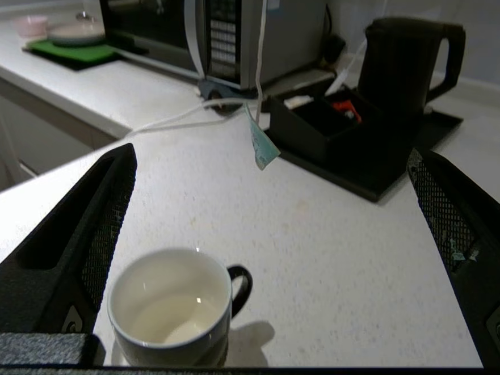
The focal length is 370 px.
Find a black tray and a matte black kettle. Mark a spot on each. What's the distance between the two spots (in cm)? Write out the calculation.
Black tray: at (367, 177), depth ≈ 54.1 cm
Matte black kettle: at (404, 39), depth ≈ 58.5 cm
Gap across the image ≈ 22.9 cm
Depth gap = 58.5 - 54.1 = 4.4 cm
Straight-line distance = √(gap across the image² + depth gap²) = √(22.9² + 4.4²) = 23.3 cm
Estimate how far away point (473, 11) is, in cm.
75.5
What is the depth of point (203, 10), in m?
0.715
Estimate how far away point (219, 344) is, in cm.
28.0
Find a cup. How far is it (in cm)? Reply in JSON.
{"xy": [172, 304], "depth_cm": 29.8}
